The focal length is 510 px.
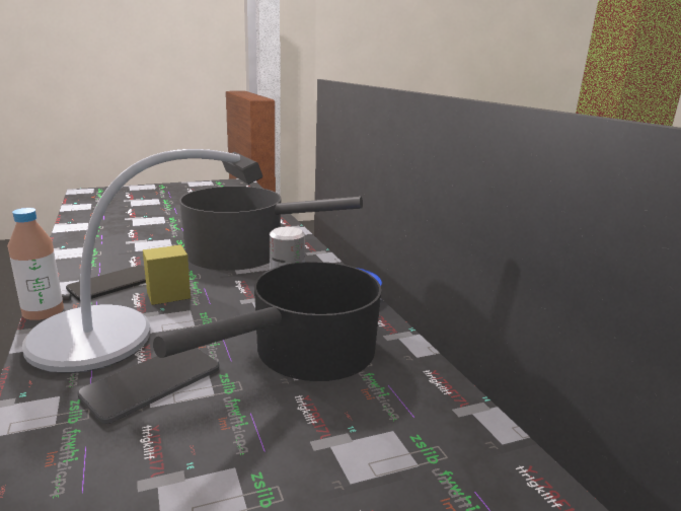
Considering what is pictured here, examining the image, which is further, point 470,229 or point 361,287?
point 470,229

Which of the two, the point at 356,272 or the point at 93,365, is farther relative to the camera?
the point at 356,272

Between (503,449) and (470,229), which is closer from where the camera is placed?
(503,449)

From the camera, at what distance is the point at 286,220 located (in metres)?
1.261

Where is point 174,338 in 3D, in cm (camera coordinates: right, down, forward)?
(-16.4, 8.2, 49.5)

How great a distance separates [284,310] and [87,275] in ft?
0.917

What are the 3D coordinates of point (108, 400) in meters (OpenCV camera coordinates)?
(-0.267, 0.168, 0.573)

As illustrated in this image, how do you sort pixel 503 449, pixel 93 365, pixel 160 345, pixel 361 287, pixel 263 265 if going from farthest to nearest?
pixel 263 265 → pixel 361 287 → pixel 93 365 → pixel 503 449 → pixel 160 345

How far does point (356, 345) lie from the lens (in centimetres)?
64.7

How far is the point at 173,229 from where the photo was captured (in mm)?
1166

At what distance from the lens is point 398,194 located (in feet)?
4.105

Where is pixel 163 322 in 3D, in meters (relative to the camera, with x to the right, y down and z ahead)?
(-0.269, 0.103, 0.763)

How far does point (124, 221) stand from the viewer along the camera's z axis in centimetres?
120.8

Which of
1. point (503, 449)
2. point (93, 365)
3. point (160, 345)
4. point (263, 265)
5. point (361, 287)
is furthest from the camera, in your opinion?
point (263, 265)

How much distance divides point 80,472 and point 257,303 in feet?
0.891

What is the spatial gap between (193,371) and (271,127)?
148.5cm

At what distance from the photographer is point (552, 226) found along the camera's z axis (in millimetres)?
818

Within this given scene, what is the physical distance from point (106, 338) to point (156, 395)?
5.83 inches

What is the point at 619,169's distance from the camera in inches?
27.67

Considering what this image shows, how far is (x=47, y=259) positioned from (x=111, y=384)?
0.259 m

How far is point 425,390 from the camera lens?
0.641m

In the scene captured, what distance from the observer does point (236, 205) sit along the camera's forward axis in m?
1.111

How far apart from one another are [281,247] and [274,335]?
6.24 inches
